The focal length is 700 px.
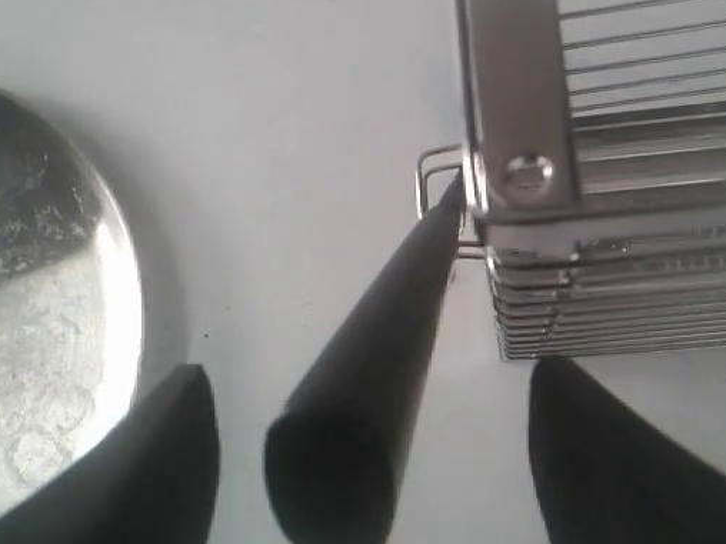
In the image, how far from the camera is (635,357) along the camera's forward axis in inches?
11.28

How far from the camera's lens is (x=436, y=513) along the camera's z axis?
278mm

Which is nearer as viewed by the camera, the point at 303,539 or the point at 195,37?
the point at 303,539

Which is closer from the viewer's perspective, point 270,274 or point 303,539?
point 303,539

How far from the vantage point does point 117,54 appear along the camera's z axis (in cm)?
34.7

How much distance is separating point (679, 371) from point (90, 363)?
0.794 feet

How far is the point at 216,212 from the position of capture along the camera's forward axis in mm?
321

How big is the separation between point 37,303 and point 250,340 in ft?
0.314

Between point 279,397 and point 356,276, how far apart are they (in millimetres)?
61

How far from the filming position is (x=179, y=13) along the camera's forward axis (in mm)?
351

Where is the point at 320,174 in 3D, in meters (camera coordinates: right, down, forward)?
(-0.019, -0.045, 0.321)

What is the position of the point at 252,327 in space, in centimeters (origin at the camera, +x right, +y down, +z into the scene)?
(-4.8, 2.4, 30.5)

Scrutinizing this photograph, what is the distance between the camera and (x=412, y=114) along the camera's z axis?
12.74 inches

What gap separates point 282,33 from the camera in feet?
1.125

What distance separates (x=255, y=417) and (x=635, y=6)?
25.4 centimetres

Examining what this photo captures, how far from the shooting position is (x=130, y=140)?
1.095 ft

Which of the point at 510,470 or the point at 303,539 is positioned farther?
the point at 510,470

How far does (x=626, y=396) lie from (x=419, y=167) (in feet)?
0.419

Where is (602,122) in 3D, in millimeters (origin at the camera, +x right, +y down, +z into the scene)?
(105, -66, 311)

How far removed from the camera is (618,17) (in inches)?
13.03

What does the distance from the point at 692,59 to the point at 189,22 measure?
0.237m
